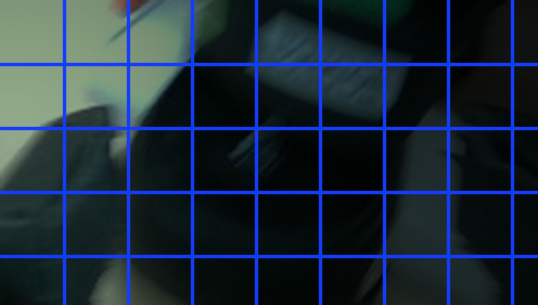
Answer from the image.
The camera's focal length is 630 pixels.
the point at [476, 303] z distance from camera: 6.7 in.
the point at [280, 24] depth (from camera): 6.0 in.
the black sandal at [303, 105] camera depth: 5.9 in.
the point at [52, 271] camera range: 2.7 in.
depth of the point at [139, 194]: 6.1 in.
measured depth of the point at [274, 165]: 6.1 in.
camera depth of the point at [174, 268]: 6.2 in.
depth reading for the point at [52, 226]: 2.7 in.
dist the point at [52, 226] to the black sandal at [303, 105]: 3.5 in.
